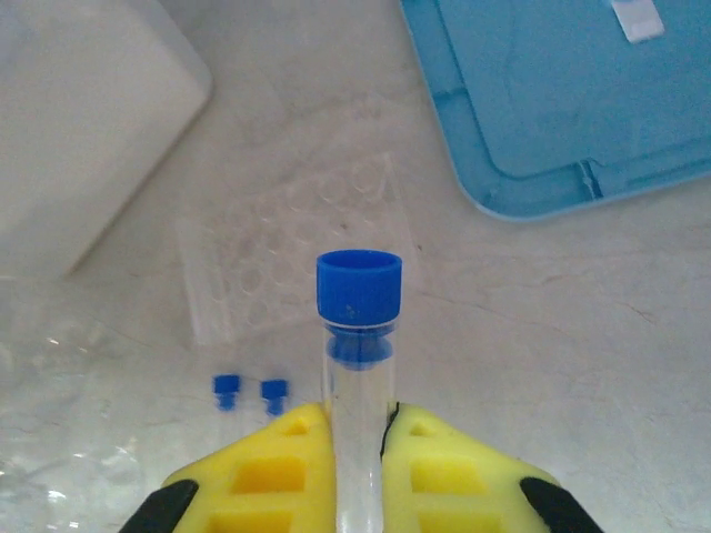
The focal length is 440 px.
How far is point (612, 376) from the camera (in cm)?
22.7
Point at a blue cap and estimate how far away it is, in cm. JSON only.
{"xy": [358, 285], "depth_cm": 7.3}
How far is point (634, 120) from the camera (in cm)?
23.6
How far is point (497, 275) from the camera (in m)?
0.247
